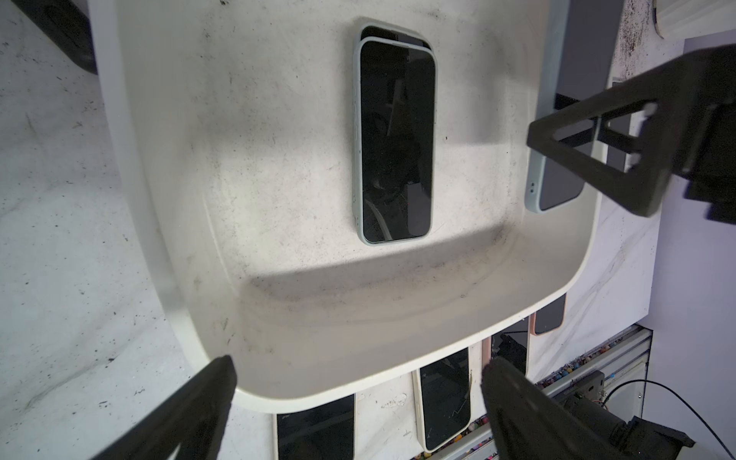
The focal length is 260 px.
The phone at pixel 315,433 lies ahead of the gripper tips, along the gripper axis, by 7 centimeters.
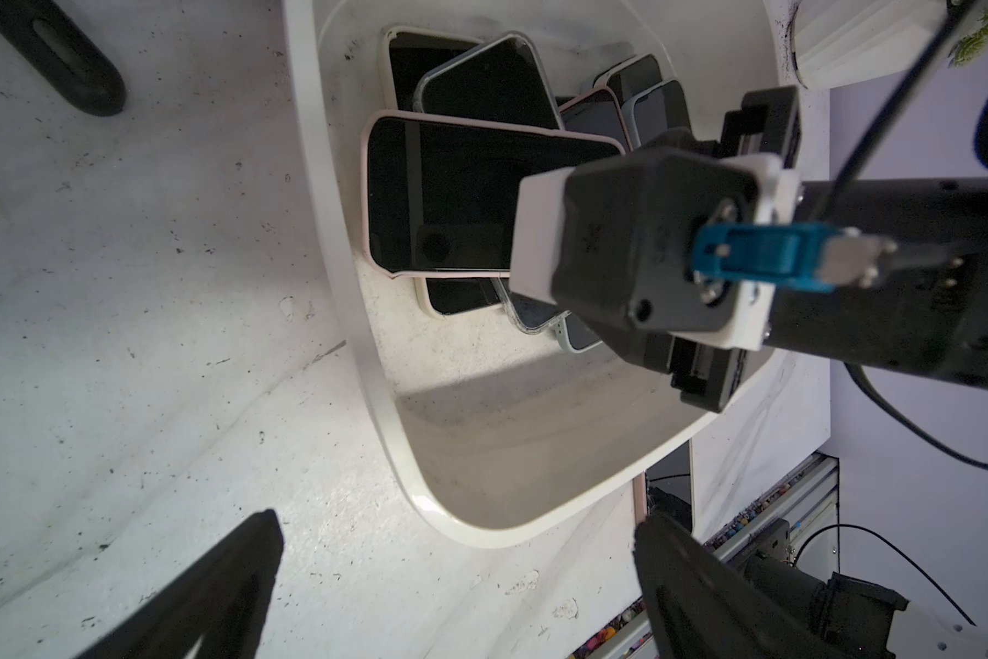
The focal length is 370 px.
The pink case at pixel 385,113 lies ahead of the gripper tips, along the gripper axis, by 14 centimeters.
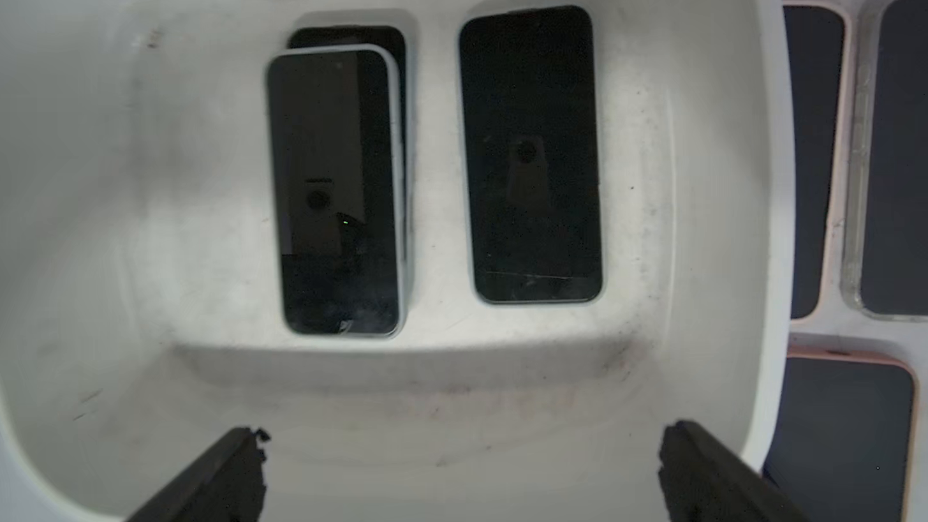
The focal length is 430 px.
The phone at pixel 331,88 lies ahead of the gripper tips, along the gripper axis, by 18 centimeters.
